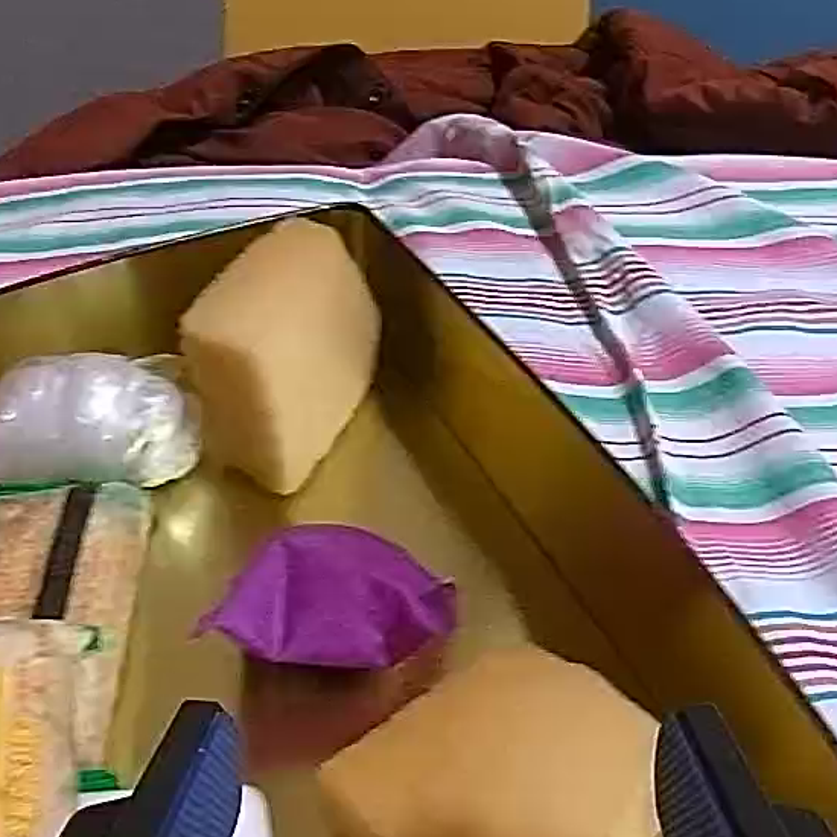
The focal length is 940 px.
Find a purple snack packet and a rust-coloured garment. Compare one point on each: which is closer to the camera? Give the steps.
Purple snack packet: at (335, 598), depth ≈ 22.3 cm
Rust-coloured garment: at (632, 82), depth ≈ 72.2 cm
Compare the depths: 22.3 < 72.2
Answer: purple snack packet
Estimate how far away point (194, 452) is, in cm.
29.1
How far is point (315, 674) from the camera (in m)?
0.24
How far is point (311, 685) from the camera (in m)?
0.24
